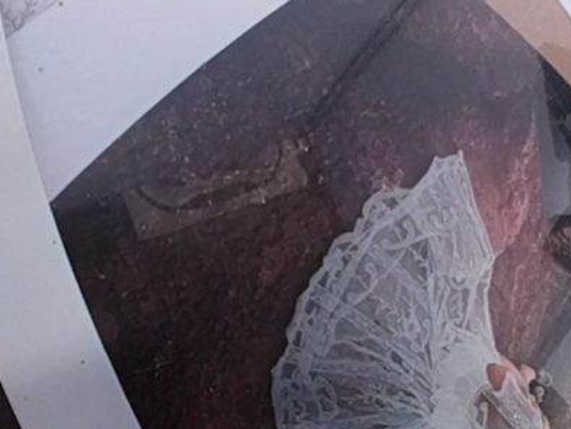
the surface at x=414, y=291 depth - 5.3 inches
larger camera distance the surface at x=532, y=42 or the surface at x=57, y=39 - The surface at x=532, y=42
foreground pick, the surface at x=106, y=29 vs the surface at x=38, y=428 - The surface at x=38, y=428
distance from camera to the surface at x=3, y=336 - 4.0 inches
distance camera to the surface at x=515, y=319 - 5.6 inches
